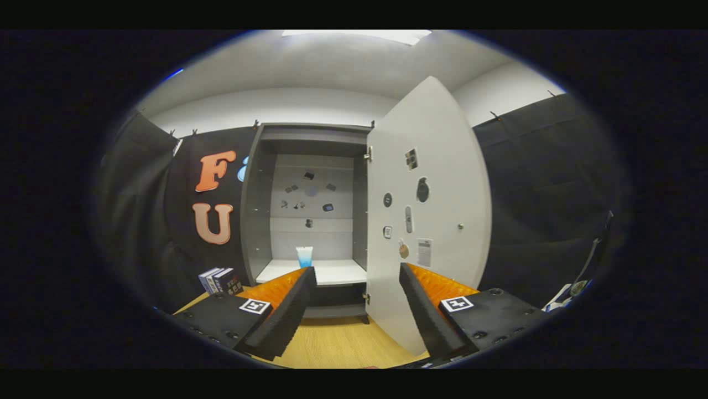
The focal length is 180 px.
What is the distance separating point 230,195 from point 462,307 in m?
1.14

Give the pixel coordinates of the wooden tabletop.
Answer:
[337, 343]

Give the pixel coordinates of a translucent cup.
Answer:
[303, 256]

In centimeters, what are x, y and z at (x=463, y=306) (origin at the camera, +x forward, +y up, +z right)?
(6.5, -5.7, 5.3)

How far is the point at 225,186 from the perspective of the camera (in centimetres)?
87.7

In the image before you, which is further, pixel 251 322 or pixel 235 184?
pixel 235 184

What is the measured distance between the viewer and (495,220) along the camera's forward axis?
81.1cm

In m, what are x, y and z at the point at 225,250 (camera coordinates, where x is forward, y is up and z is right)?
(0.808, -0.284, -0.752)

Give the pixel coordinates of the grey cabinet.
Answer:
(251,205)

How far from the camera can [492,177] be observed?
0.83 m

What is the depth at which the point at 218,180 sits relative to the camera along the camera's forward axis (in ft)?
2.86

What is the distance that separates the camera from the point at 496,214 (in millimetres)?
808

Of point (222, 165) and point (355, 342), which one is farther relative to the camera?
point (222, 165)

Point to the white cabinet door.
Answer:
(442, 183)

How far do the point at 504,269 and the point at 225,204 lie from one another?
1647 millimetres

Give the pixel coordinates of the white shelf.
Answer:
[332,272]

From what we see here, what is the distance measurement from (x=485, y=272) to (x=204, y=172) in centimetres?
190.4

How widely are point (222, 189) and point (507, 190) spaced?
1649 millimetres

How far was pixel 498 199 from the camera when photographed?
0.81 metres

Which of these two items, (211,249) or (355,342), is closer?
(355,342)

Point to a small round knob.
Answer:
(460, 226)

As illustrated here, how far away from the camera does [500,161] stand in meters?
0.77

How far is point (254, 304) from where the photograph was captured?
69 mm
